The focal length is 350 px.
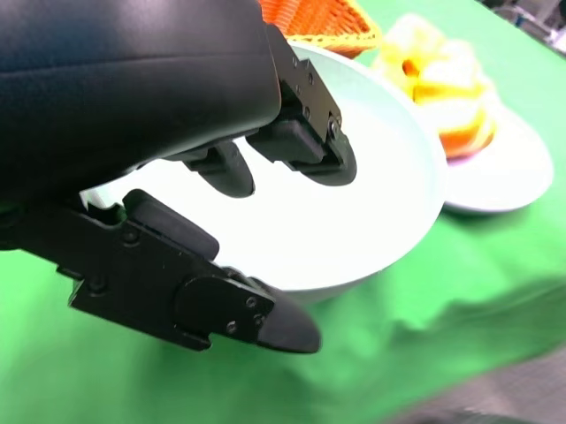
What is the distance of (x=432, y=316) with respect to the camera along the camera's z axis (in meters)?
0.25

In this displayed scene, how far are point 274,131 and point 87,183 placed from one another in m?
0.06

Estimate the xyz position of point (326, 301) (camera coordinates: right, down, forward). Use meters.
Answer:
(0.026, 0.062, 0.242)

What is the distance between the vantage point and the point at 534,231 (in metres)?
0.32

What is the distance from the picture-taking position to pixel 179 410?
0.19m

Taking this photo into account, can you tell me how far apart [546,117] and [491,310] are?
0.30 meters

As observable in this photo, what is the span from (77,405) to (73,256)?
6.39 inches

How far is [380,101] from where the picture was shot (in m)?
0.24

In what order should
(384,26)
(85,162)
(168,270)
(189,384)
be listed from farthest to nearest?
(384,26), (189,384), (168,270), (85,162)

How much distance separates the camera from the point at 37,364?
0.19 metres

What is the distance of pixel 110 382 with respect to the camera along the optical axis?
0.614ft

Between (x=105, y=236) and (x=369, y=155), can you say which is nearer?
(x=105, y=236)

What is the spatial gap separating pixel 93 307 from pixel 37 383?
163 millimetres

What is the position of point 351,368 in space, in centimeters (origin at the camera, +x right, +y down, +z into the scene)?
(4.1, 10.2, 22.7)

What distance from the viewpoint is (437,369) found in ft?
0.97

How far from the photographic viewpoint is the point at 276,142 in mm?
114

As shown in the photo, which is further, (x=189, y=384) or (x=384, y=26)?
(x=384, y=26)

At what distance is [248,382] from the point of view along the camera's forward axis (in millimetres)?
203

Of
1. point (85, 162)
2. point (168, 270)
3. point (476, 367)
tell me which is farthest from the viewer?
point (476, 367)

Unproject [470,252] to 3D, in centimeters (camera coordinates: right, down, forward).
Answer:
(15.3, 3.3, 29.2)

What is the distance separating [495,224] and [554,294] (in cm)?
8.2

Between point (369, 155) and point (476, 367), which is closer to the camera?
point (369, 155)
